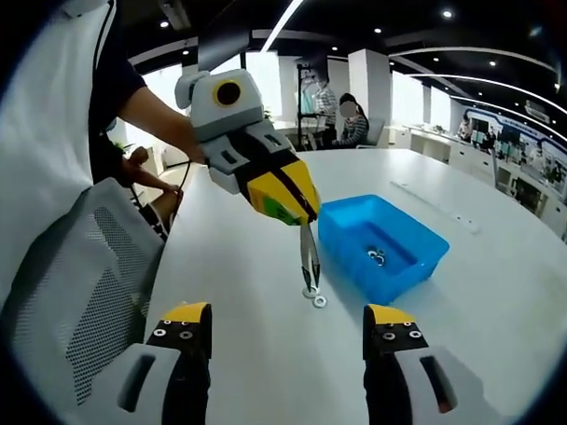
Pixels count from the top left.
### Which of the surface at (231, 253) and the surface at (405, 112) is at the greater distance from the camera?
surface at (405, 112)

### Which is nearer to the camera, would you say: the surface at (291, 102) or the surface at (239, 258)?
surface at (239, 258)

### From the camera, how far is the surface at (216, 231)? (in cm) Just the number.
34

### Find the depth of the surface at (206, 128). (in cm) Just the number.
17

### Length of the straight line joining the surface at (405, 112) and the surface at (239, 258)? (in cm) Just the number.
557

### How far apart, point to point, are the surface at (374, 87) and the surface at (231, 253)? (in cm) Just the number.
451

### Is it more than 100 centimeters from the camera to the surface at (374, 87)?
Yes

